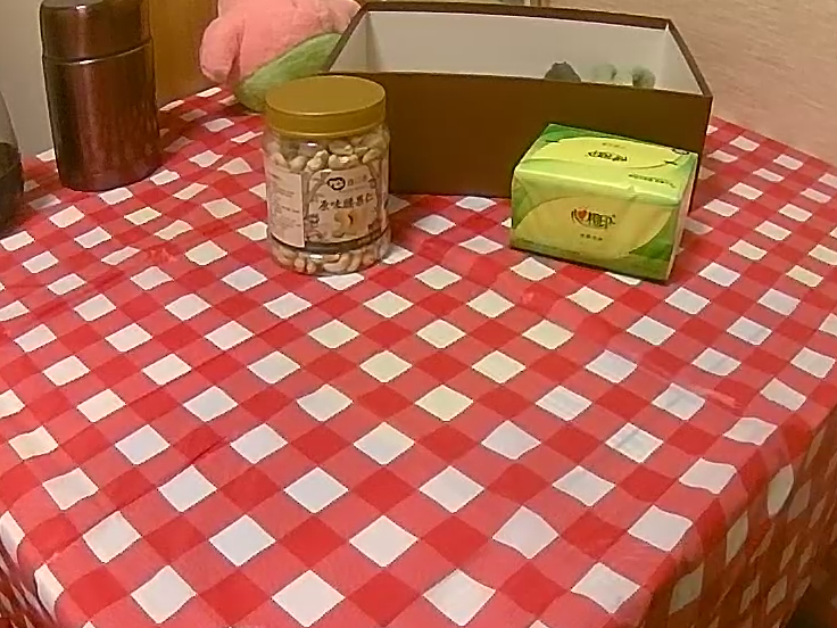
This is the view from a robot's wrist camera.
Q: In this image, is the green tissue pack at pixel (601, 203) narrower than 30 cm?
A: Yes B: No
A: A
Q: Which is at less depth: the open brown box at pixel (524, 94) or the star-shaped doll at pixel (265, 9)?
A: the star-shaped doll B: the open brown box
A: B
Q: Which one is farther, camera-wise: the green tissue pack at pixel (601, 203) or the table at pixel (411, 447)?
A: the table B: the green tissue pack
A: B
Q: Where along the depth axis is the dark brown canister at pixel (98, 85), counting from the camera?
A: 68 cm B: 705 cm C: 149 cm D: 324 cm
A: A
